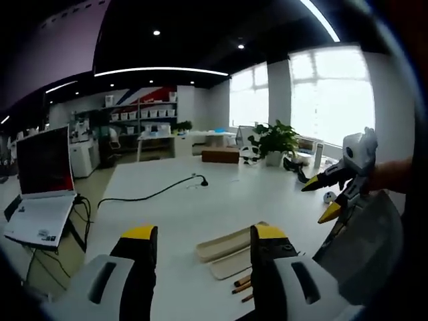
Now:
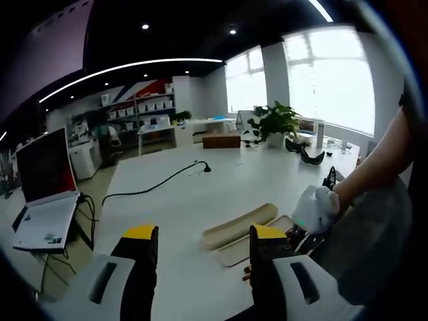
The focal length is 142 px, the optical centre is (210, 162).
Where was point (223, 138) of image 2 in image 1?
[222, 152]
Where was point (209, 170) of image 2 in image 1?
[206, 184]
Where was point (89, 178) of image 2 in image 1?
[86, 177]
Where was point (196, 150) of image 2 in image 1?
[195, 162]
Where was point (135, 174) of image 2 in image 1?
[133, 181]
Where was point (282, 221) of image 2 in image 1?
hidden
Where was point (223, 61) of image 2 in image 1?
[228, 75]
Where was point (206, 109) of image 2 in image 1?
[207, 121]
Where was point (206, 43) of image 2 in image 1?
[214, 55]
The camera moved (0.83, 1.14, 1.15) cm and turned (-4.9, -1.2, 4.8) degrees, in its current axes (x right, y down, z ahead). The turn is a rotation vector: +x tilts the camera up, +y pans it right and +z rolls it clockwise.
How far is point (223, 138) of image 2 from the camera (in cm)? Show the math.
In image 1: (222, 152)
Lens distortion: small
Without the rotation = (222, 152) rotated by (4.9, 1.2, -4.8) degrees = (224, 139)
Shift in x = 224 - 223 = 1 px, too small to triangulate
Depth by eye ≈ 109.7 cm
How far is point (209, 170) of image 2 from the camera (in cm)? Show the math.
In image 1: (206, 184)
Lens distortion: small
Without the rotation = (206, 184) rotated by (4.9, 1.2, -4.8) degrees = (210, 172)
Shift in y = 172 - 170 = 2 px, too small to triangulate
Depth by eye ≈ 73.8 cm
